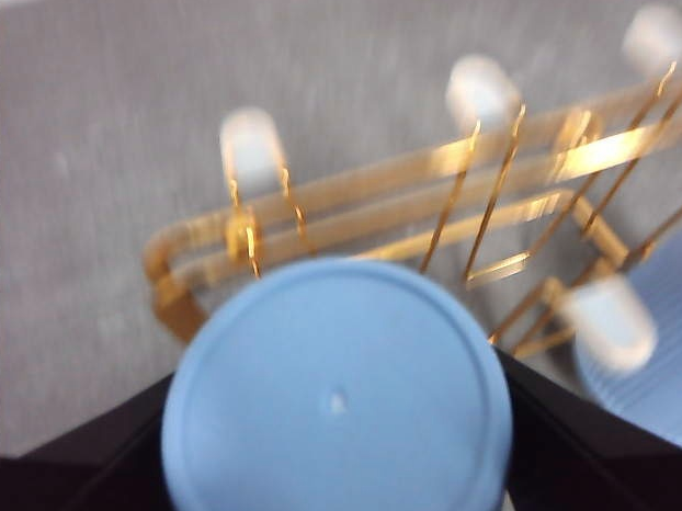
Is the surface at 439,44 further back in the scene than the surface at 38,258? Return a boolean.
true
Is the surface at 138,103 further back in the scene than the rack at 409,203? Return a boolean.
true
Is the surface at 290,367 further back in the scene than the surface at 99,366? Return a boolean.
false
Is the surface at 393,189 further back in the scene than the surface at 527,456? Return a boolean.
true
